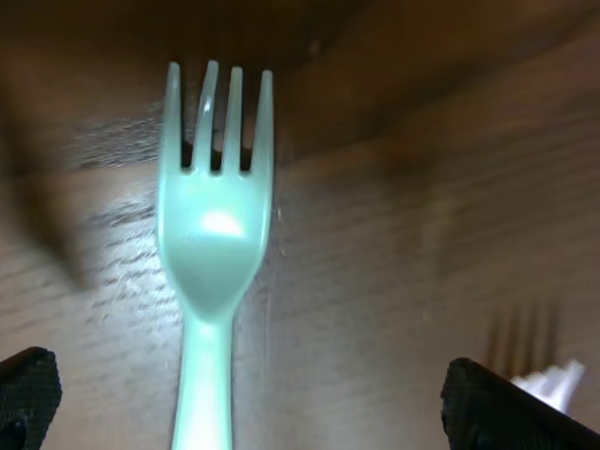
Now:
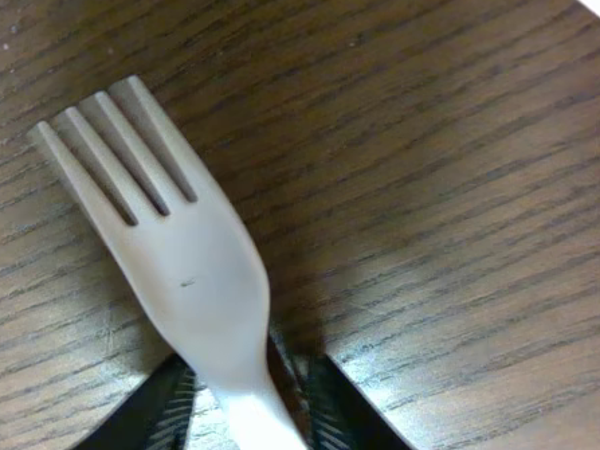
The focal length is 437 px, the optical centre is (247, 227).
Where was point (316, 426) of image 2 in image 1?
on the gripper
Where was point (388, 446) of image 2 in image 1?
on the gripper
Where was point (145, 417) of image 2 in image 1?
on the gripper
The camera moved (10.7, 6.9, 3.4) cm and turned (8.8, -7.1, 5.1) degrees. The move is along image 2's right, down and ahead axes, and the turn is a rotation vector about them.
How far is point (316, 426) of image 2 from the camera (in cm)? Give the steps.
In image 1: it moves with the camera, so can't triangulate
Estimated depth ~ 8.9 cm
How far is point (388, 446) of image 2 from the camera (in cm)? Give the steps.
In image 1: it moves with the camera, so can't triangulate
Estimated depth ~ 6.2 cm
